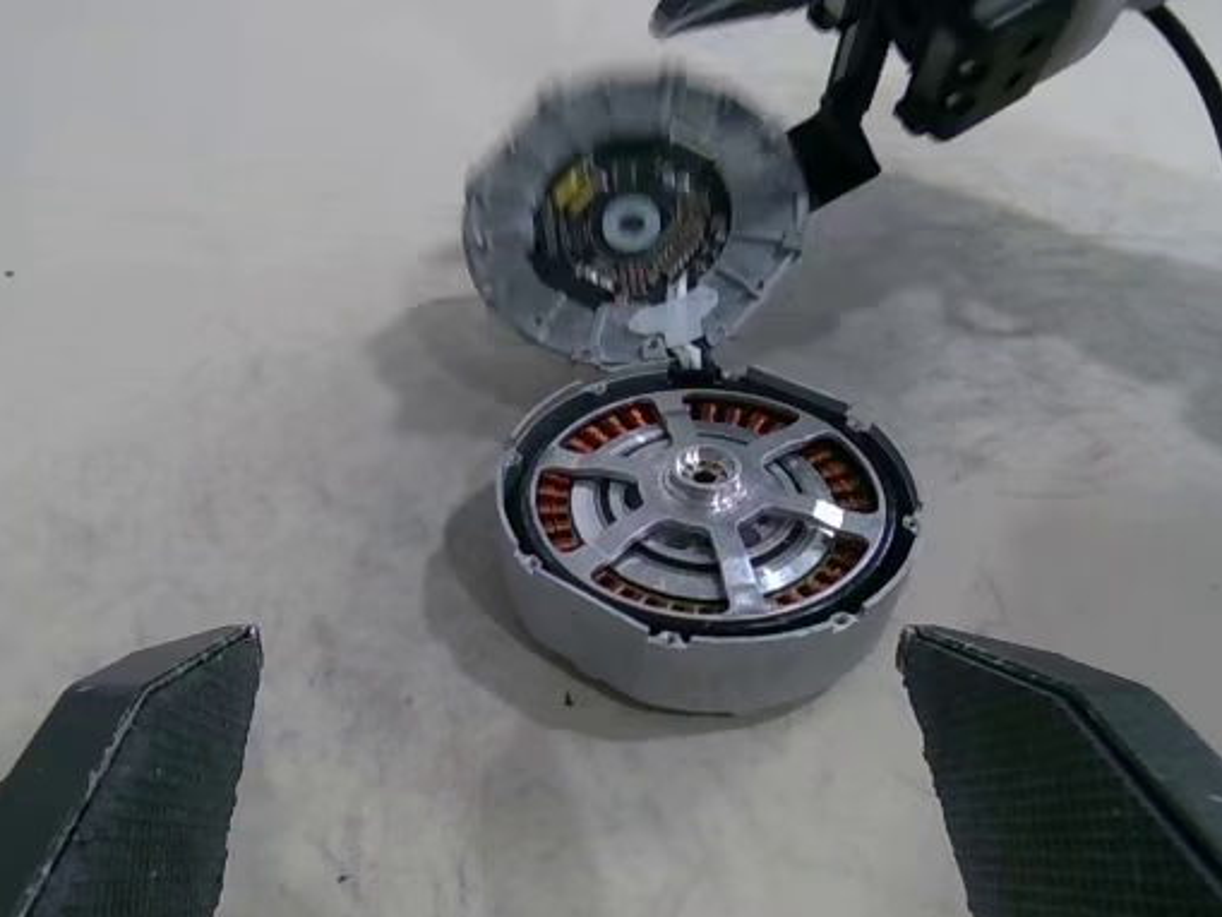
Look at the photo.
The span of the lid from edge to edge is 3.1 in.
Out of the lid and the spoked rotor, closest to the camera is the spoked rotor.
